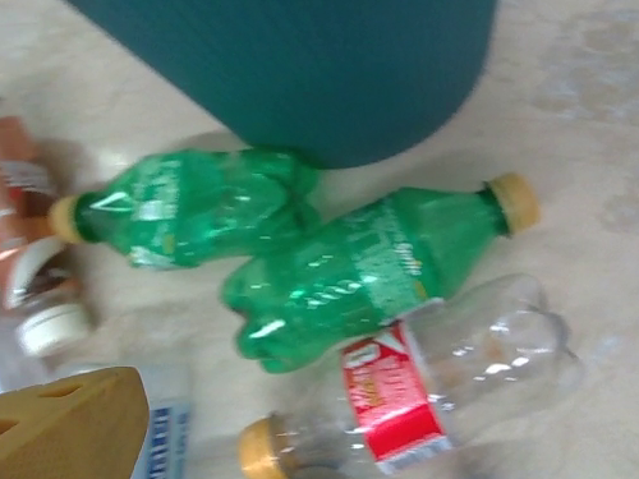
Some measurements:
For the white cap @ [58, 326] to get to the green bottle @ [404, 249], it must be dragged across the image to the right.
Along the image's vertical axis, the white cap @ [58, 326] is displaced from the green bottle in this direction: down.
